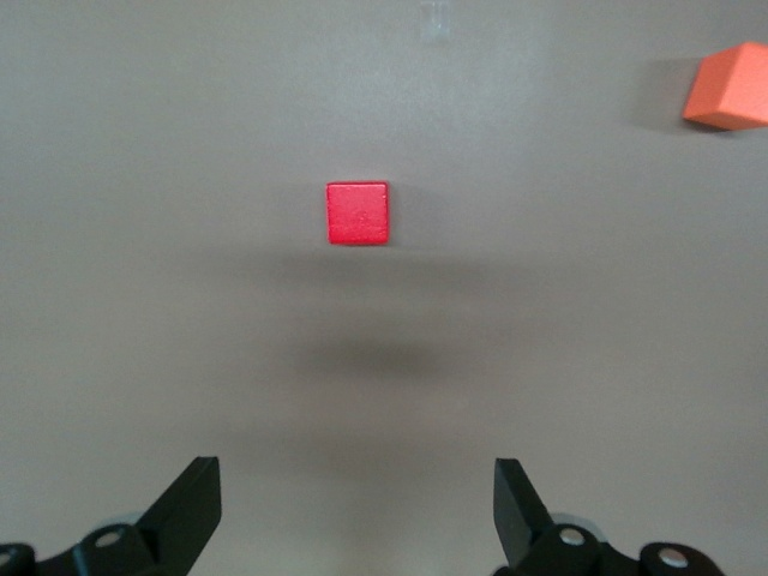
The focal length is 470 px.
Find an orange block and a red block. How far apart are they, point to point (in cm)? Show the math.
Orange block: at (729, 93), depth ≈ 34.7 cm
Red block: at (358, 204), depth ≈ 37.0 cm
Offset across the image ≈ 29.1 cm
Depth offset = 37.0 − 34.7 = 2.3 cm
Distance = √(offset across the image² + depth offset²) = √(29.1² + 2.3²) = 29.2 cm
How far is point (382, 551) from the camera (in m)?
0.521
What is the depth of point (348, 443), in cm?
48.3
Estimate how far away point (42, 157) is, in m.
0.409
